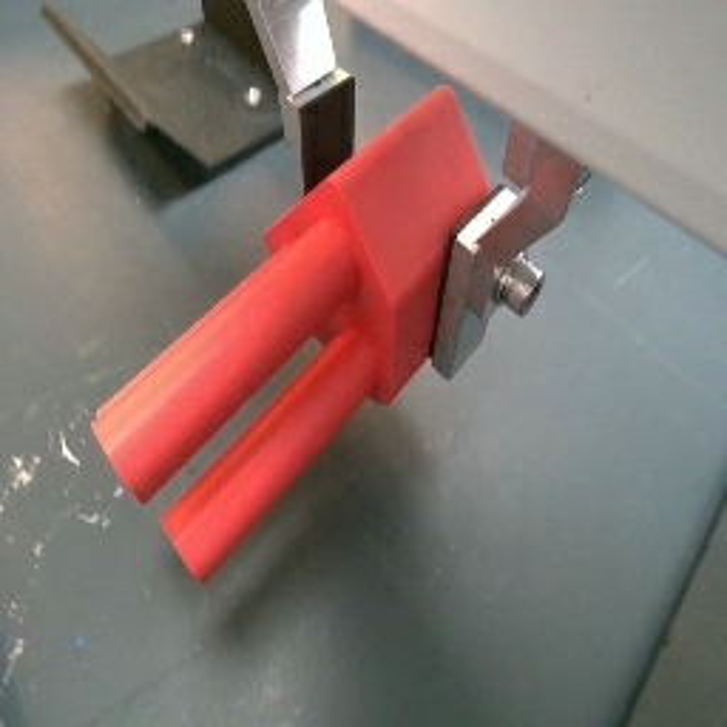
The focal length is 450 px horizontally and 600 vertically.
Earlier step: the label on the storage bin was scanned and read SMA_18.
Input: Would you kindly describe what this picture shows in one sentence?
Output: A gripper's metal jaws hold a red block with two round pegs above a scuffed grey-blue surface, with a dark angled bracket in the background.
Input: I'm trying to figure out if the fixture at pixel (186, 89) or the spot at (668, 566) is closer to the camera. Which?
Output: the spot at (668, 566)
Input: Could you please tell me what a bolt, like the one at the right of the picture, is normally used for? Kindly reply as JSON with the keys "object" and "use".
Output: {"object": "bolt", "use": "fastening parts together"}
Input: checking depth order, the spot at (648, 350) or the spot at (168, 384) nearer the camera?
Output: the spot at (168, 384)
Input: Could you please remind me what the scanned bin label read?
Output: The scanned bin label read SMA_18.
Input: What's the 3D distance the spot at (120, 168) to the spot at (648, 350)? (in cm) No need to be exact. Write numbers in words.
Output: twenty-eight centimetres
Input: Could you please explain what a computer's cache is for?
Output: A cache keeps frequently used data close at hand so that the computer can get to it faster.
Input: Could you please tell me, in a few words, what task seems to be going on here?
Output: Gripping and moving a red part
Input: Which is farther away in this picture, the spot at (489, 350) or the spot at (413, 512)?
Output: the spot at (489, 350)
